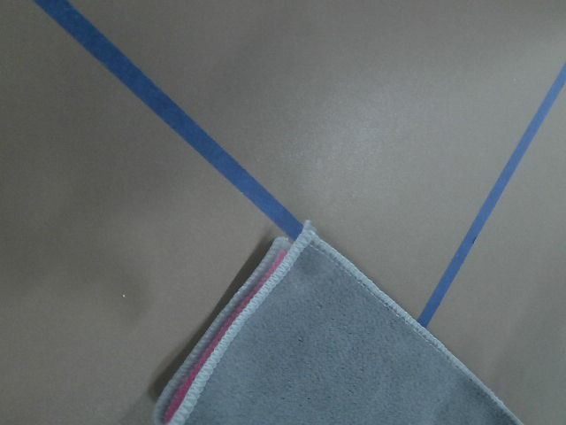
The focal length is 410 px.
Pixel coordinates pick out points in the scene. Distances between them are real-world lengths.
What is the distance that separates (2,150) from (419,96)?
229 mm

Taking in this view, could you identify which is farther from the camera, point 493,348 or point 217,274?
point 493,348

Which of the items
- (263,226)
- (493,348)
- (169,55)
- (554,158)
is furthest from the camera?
(554,158)

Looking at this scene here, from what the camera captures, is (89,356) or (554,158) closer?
(89,356)

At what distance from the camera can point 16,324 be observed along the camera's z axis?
0.172 metres

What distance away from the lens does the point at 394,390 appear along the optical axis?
26.0cm

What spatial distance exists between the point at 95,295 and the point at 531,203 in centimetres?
30.7

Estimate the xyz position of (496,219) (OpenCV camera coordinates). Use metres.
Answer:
(0.154, 0.004, 0.296)

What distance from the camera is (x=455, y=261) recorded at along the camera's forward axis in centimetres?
28.0

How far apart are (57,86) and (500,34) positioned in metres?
0.287

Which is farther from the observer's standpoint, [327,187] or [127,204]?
[327,187]

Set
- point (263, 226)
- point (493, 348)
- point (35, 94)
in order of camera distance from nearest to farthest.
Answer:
point (35, 94) < point (263, 226) < point (493, 348)

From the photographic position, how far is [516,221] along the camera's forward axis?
1.004 ft

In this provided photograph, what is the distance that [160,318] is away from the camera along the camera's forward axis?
197 mm

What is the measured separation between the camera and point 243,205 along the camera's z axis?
0.701 ft

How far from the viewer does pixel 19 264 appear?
0.172 m

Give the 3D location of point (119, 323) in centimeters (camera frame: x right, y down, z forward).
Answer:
(-7.5, 5.0, 18.9)

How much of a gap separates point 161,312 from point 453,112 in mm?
222

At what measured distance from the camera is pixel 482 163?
0.288 metres

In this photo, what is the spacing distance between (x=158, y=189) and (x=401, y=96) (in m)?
0.159

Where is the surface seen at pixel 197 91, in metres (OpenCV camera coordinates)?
(-0.042, -0.060, 0.201)

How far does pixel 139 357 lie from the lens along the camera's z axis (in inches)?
7.63

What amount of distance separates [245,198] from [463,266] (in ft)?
0.547
